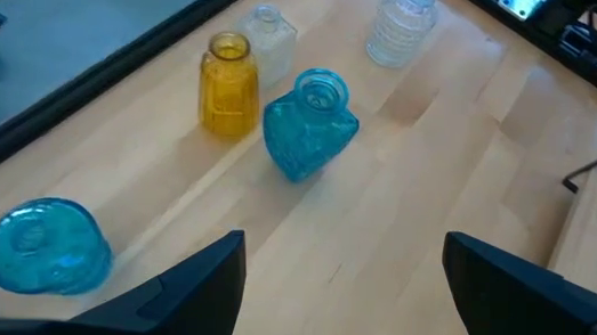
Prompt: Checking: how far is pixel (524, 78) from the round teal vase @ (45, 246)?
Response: 62.6cm

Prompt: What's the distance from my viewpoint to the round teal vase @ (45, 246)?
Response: 25.3cm

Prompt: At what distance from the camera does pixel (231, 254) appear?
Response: 8.8cm

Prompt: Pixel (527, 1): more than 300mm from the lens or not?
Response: yep

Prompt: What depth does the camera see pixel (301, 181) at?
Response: 40.7cm

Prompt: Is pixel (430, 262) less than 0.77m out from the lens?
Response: yep

